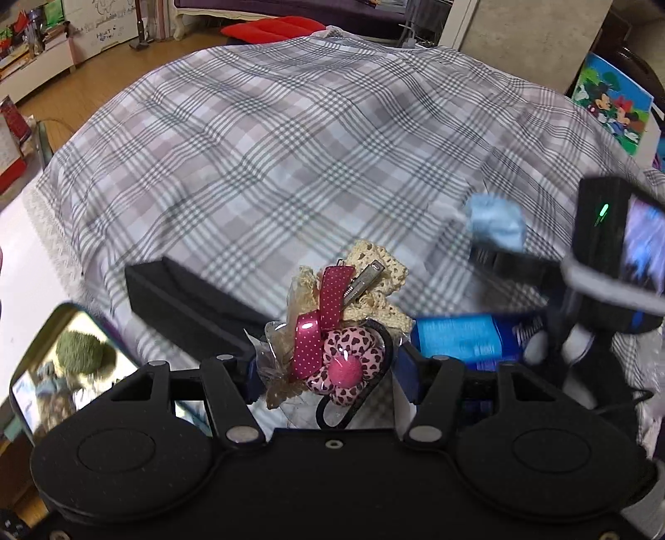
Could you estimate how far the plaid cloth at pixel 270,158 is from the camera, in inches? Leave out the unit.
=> 15.3
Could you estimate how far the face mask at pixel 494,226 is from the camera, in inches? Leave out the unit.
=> 10.0
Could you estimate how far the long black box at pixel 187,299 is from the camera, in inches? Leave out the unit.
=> 9.5
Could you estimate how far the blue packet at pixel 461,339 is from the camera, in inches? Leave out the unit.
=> 9.2
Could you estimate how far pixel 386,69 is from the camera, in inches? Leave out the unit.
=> 19.5
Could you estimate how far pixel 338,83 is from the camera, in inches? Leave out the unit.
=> 17.9
